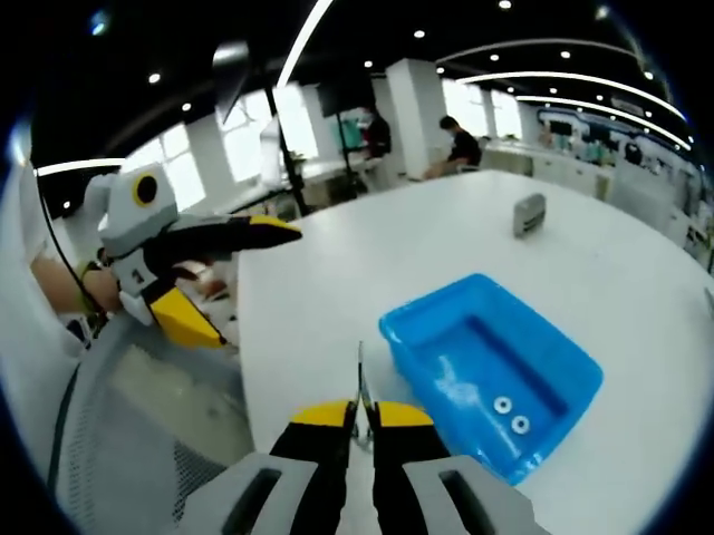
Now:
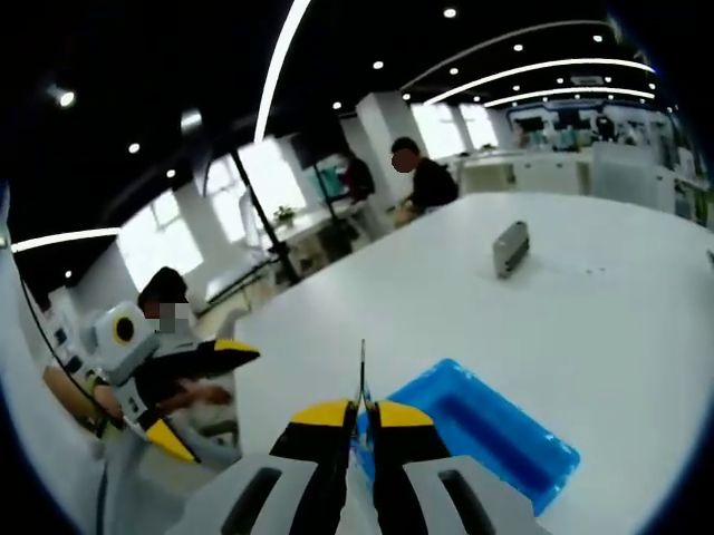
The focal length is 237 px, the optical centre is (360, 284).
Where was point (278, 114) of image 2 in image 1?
[306, 63]
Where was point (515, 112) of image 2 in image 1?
[547, 112]
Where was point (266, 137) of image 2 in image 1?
[289, 83]
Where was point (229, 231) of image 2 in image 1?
[234, 171]
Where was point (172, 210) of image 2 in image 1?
[181, 143]
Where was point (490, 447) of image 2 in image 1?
[514, 369]
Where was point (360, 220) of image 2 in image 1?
[372, 176]
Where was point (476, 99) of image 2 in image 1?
[510, 90]
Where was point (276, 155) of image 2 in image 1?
[298, 100]
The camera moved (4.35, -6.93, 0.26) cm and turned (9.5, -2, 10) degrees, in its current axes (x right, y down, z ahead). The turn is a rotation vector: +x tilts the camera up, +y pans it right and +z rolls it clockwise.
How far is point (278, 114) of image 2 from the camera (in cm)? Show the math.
In image 1: (306, 63)
Lens distortion: too large to triangulate
Depth by eye: about 301.2 cm
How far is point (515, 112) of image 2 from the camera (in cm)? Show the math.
In image 1: (547, 112)
Lens distortion: too large to triangulate
Depth by eye: about 396.4 cm
